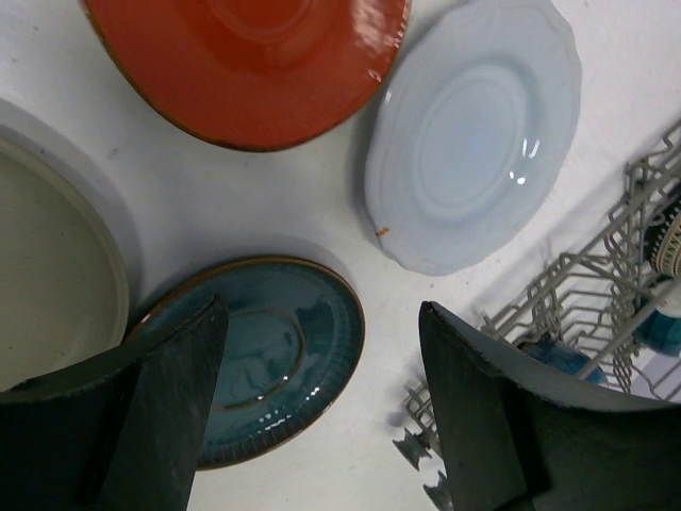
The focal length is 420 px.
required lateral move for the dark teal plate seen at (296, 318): Left
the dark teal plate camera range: 23.0 cm
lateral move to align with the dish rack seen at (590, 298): Right: 26.4 cm
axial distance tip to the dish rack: 16.2 cm
